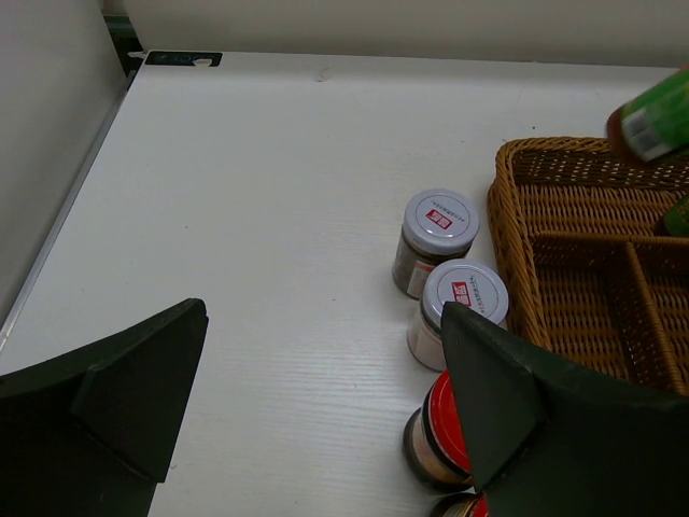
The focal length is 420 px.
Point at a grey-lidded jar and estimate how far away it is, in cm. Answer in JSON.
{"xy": [438, 232], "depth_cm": 33.7}
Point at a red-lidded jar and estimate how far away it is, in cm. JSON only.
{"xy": [434, 447], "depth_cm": 23.8}
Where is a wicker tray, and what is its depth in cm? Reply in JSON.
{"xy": [599, 288], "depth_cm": 40.8}
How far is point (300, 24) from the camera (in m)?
0.606
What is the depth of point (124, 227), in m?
0.461
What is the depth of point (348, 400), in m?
0.362
